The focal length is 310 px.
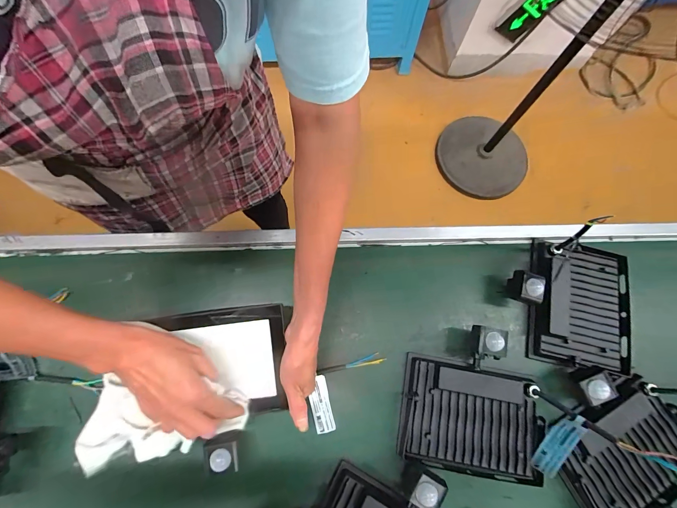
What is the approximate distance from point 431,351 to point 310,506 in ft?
0.82

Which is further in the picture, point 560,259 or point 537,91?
point 537,91

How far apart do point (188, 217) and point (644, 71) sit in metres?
2.10

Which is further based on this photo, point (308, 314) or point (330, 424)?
point (330, 424)

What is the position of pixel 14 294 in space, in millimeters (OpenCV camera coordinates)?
(-268, 33, 255)

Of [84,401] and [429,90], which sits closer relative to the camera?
[84,401]

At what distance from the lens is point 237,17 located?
189mm

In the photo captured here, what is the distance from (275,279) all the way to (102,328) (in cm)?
21.0

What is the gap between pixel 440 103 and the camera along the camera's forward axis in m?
1.47

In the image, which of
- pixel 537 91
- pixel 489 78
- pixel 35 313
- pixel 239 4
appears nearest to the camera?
pixel 239 4

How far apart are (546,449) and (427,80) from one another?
5.275 ft

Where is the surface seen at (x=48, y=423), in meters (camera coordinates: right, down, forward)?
(-0.380, 0.222, 0.404)

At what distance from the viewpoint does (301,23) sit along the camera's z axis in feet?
0.67

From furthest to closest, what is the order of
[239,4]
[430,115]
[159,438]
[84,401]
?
1. [430,115]
2. [84,401]
3. [159,438]
4. [239,4]

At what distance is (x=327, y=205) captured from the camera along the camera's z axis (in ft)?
1.00

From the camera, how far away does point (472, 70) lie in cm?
138.8

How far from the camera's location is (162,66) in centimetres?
19.4

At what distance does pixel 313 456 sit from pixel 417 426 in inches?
5.55

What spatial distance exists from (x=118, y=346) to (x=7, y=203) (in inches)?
56.24

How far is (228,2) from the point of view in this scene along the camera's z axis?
0.18 meters

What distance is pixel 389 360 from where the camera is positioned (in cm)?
44.2

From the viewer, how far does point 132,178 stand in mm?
371

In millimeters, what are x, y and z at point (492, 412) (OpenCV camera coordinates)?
(205, 212, 413)
